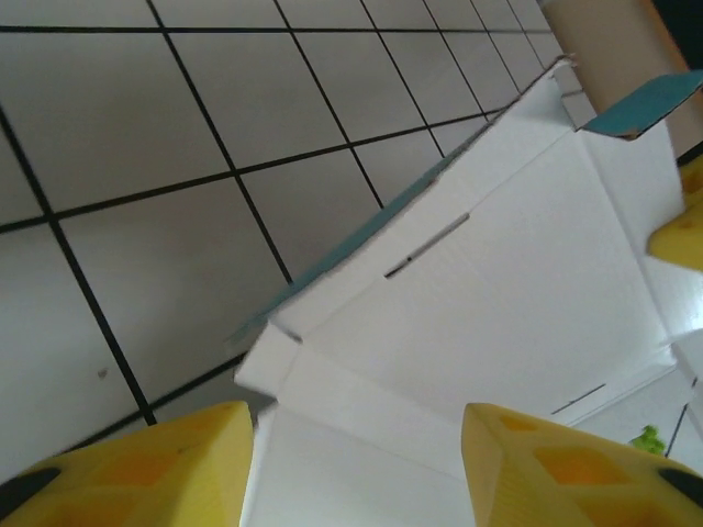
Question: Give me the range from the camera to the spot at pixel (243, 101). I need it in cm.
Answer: Roughly 28.3 cm.

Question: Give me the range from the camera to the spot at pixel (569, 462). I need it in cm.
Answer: Roughly 7.0 cm.

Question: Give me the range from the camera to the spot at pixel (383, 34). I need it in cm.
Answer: Roughly 39.6 cm.

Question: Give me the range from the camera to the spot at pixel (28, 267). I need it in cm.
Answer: Roughly 19.0 cm.

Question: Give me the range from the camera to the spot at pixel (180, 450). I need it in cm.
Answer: Roughly 6.9 cm.

